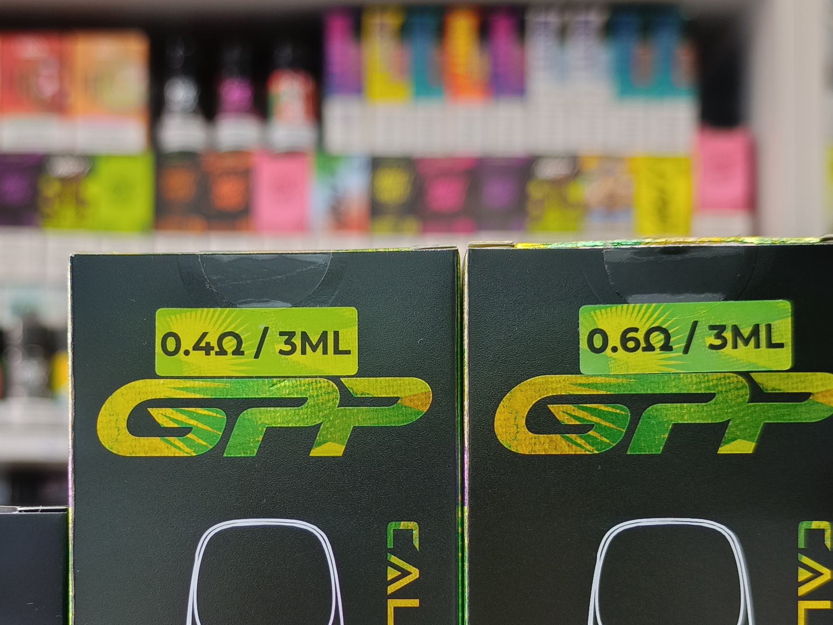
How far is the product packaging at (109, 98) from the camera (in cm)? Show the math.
Edges: (109, 31), (109, 152)
Physical size ≈ 8.6 cm
Size in the image = 152 - 31 = 121 px
Focal length ≈ 1320 px
Distance = focal length * physical size / size in the image = 1320 * 8.6 / 121 = 93.8 cm
